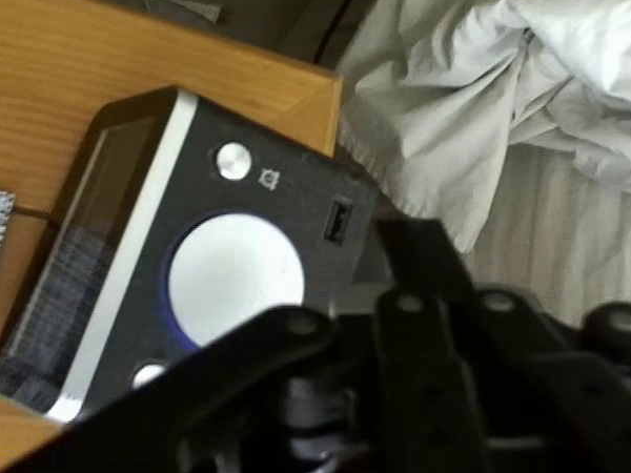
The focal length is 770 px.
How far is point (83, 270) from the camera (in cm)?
21.5
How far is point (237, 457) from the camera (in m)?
0.10
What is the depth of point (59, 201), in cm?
25.7
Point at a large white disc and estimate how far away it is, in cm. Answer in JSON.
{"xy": [237, 273], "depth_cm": 21.2}
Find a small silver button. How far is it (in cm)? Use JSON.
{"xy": [231, 162], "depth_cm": 21.8}
